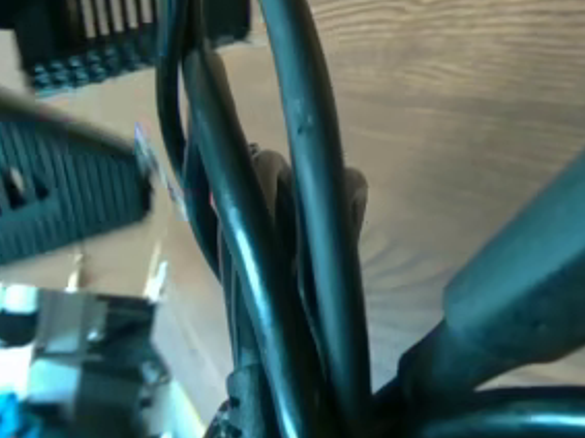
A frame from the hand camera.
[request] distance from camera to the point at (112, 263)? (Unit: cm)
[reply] Looks like 88.5 centimeters.
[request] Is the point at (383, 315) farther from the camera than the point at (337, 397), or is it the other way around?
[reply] The point at (383, 315) is the more distant one.
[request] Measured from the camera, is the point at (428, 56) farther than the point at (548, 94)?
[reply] Yes
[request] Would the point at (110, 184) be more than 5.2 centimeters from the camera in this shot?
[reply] Yes
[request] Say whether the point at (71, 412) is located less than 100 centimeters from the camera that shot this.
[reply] No
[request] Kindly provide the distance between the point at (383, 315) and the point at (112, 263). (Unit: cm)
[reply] Close to 54.9 centimeters.
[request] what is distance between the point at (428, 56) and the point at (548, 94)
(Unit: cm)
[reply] The distance is about 10.9 centimeters.
